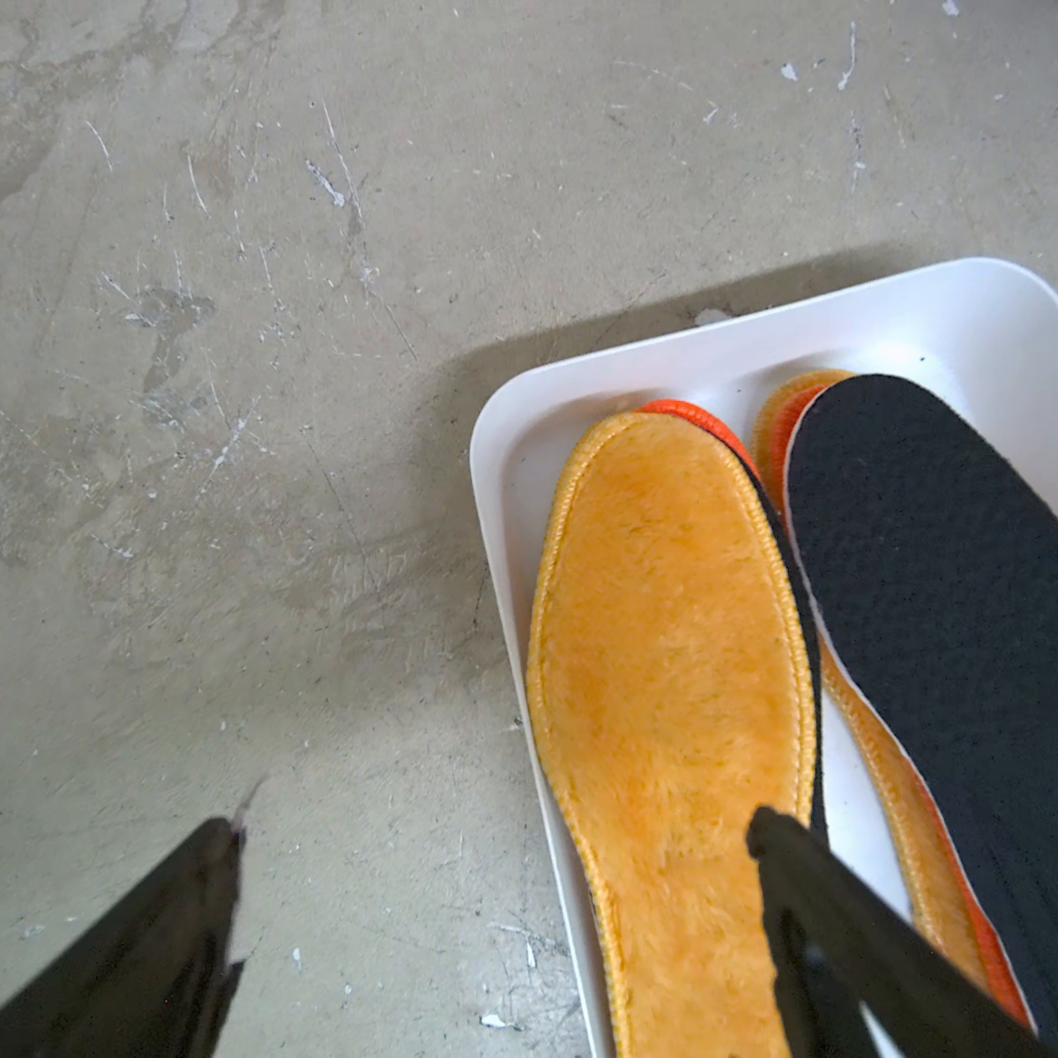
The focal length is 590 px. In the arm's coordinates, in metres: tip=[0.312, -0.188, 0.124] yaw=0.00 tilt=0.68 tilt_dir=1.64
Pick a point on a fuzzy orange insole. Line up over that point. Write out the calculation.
Fuzzy orange insole: pixel (674, 721)
Going straight down, the gripper lands at: (524, 760)
Error right in the picture ≈ 0.044 m
Error up in the picture ≈ 0.011 m
Picture right, in the arm's axes = (cos(yaw), sin(yaw)) = (cos(0.00), sin(0.00)) = (1.000, 0.000)
Picture up, in the arm's axes = (-sin(yaw), cos(yaw)) = (0.000, 1.000)
Move = error right × picture right + error up × picture up = 0.044 × (1.000, 0.000) + 0.011 × (0.000, 1.000) = (0.044, 0.011) m
Target = tip + move = (0.312, -0.188) + (0.044, 0.011) = (0.356, -0.177) m
Distance to move = √(0.044² + 0.011²) = 0.045 m
Already lined up (within 0.02 m)? 0.045 ≥ 0.02, so no
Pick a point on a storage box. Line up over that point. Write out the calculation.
Storage box: pixel (962, 324)
Going straight down, the gripper lands at: (524, 760)
Error right in the picture ≈ 0.153 m
Error up in the picture ≈ 0.132 m
Picture right, in the arm's axes = (cos(yaw), sin(yaw)) = (cos(0.00), sin(0.00)) = (1.000, 0.000)
Picture up, in the arm's axes = (-sin(yaw), cos(yaw)) = (0.000, 1.000)
Move = error right × picture right + error up × picture up = 0.153 × (1.000, 0.000) + 0.132 × (0.000, 1.000) = (0.153, 0.132) m
Target = tip + move = (0.312, -0.188) + (0.153, 0.132) = (0.465, -0.056) m
Distance to move = √(0.153² + 0.132²) = 0.202 m
Already lined up (within 0.02 m)? 0.202 ≥ 0.02, so no
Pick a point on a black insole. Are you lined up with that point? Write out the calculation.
Black insole: pixel (979, 641)
Going straight down, the gripper lands at: (524, 760)
Error right in the picture ≈ 0.137 m
Error up in the picture ≈ 0.032 m
Picture right, in the arm's axes = (cos(yaw), sin(yaw)) = (cos(0.00), sin(0.00)) = (1.000, 0.000)
Picture up, in the arm's axes = (-sin(yaw), cos(yaw)) = (0.000, 1.000)
Move = error right × picture right + error up × picture up = 0.137 × (1.000, 0.000) + 0.032 × (0.000, 1.000) = (0.137, 0.032) m
Target = tip + move = (0.312, -0.188) + (0.137, 0.032) = (0.449, -0.156) m
Distance to move = √(0.137² + 0.032²) = 0.141 m
Lined up (within 0.02 m)? 0.141 ≥ 0.02, so no
